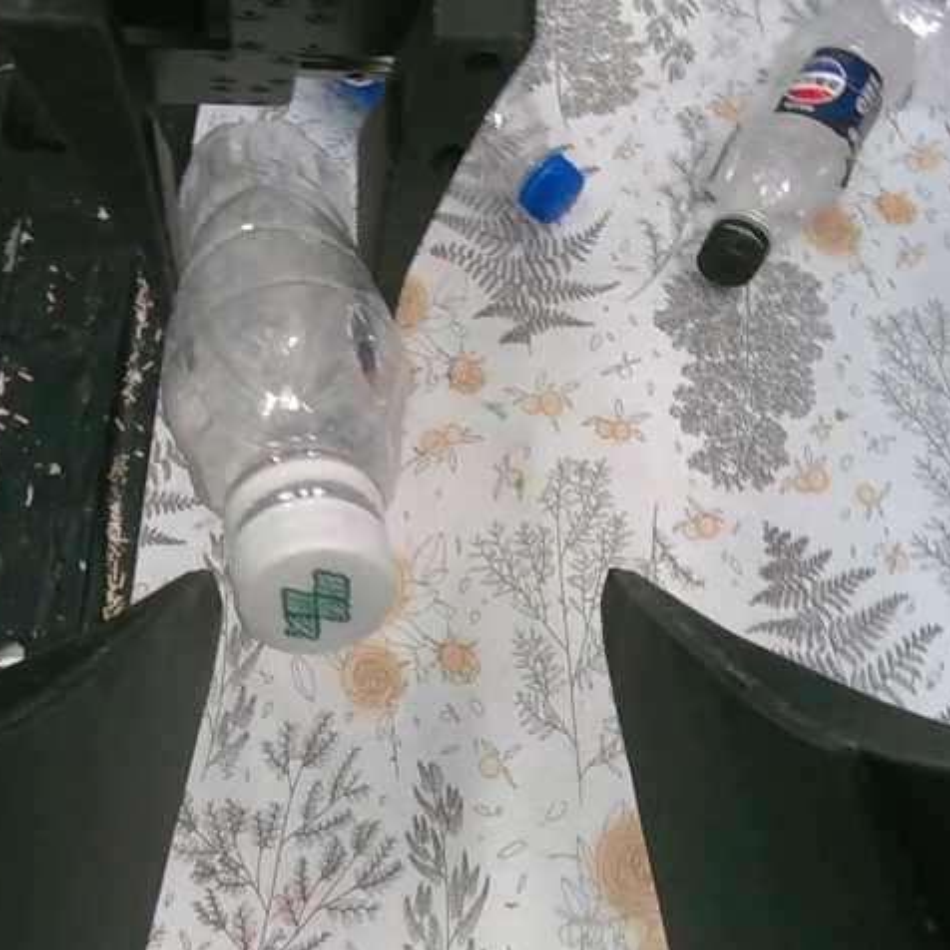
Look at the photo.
width of the blue cap at (551, 188) in scene = 29 mm
the bottle cap at (733, 250) width (real) = 27 mm
farther object (the white cap at (312, 559) | the blue cap at (551, 188)) = the blue cap
